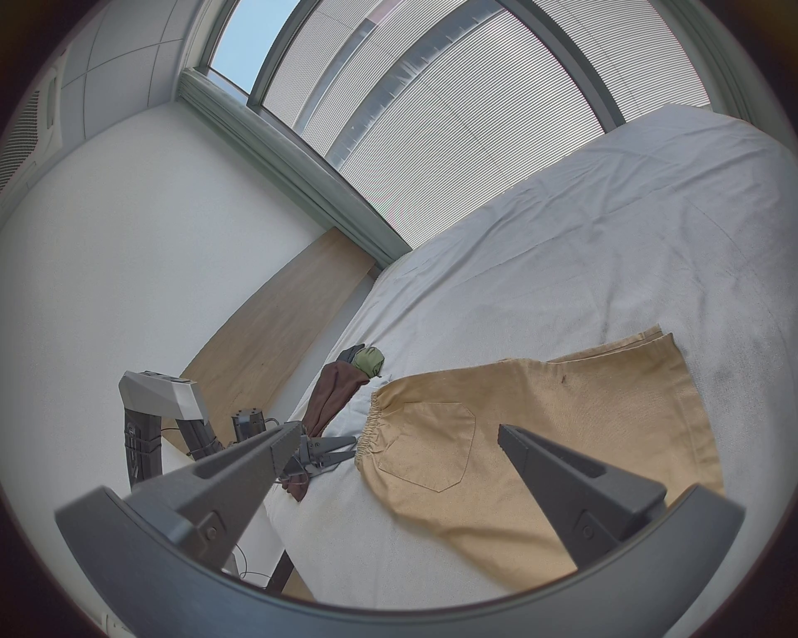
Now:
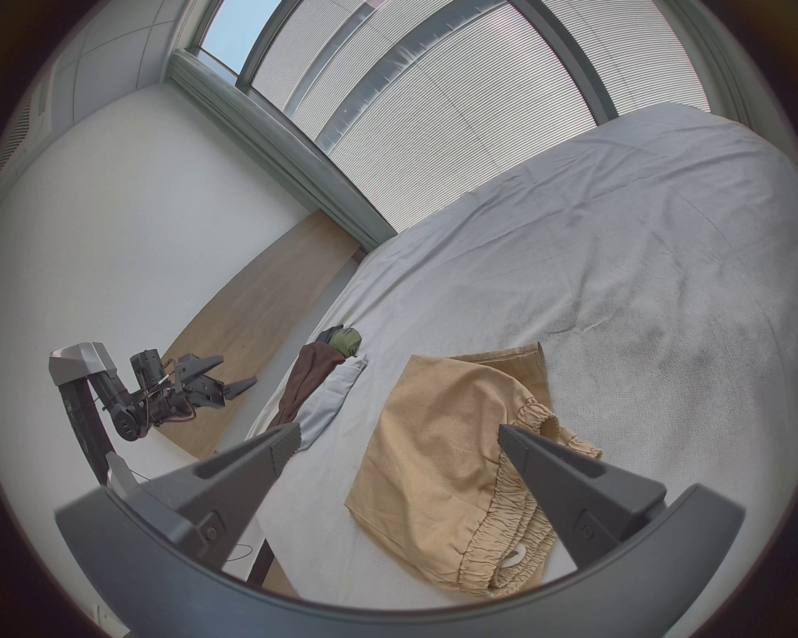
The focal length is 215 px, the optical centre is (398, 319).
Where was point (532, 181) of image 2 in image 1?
[547, 195]
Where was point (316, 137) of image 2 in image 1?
[325, 154]
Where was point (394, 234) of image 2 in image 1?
[409, 250]
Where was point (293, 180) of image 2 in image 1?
[308, 198]
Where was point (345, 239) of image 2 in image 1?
[360, 256]
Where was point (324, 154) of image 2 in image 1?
[336, 171]
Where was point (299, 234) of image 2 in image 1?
[315, 252]
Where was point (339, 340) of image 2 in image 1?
[363, 360]
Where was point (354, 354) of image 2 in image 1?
[378, 374]
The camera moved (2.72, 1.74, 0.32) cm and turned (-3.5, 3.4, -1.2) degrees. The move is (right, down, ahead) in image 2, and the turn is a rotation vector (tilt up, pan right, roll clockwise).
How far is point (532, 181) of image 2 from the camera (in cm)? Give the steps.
Match in image 1: (547, 195)
Lens distortion: too large to triangulate
Depth by eye ≈ 53.9 cm
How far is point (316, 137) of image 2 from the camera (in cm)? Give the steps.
Match in image 1: (325, 154)
Lens distortion: too large to triangulate
Depth by eye ≈ 107.8 cm
